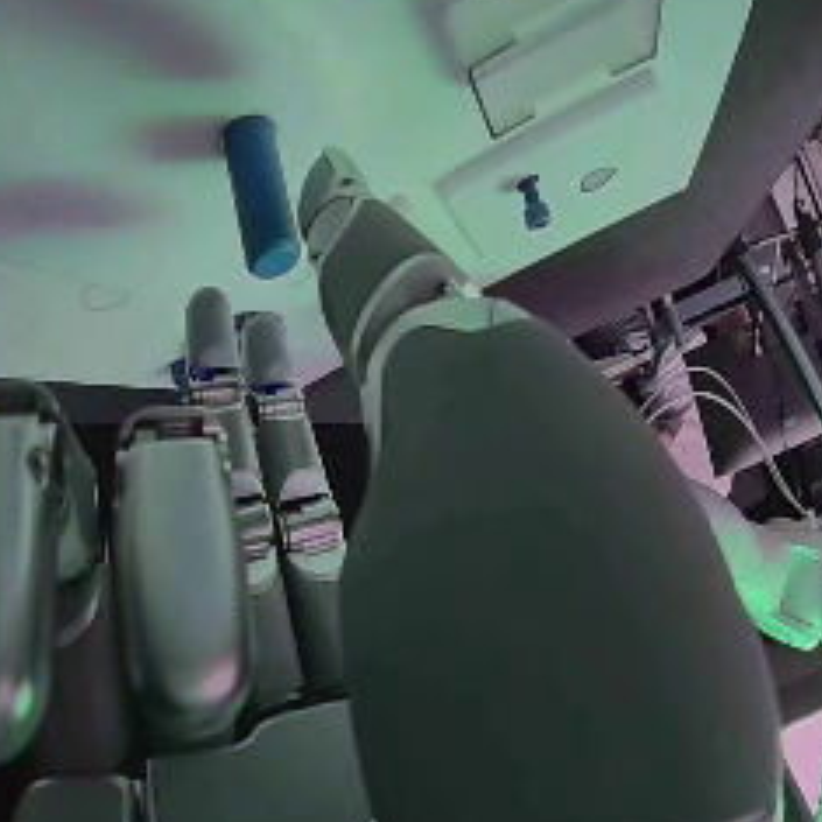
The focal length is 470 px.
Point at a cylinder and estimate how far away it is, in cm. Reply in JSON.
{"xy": [250, 145], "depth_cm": 12.6}
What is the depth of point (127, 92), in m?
0.110
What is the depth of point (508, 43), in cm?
11.8
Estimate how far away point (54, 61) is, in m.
0.089
